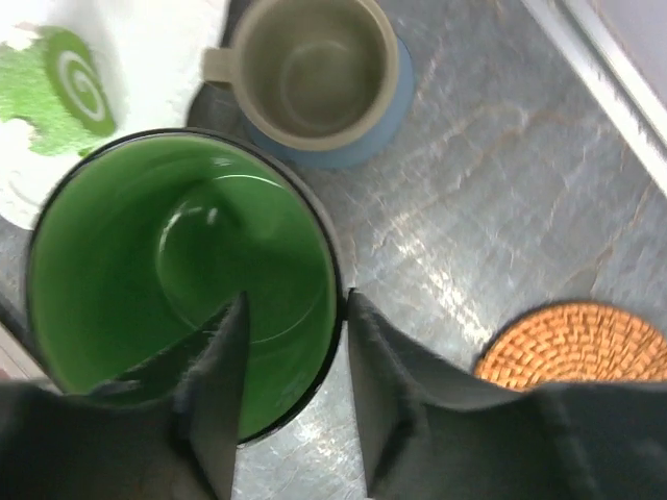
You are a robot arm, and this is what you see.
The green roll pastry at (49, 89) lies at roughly 194 mm from the camera.
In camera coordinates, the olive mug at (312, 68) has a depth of 224 mm.
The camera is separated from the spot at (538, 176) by 235 mm.
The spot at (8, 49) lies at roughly 192 mm from the camera.
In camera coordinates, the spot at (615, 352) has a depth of 242 mm.
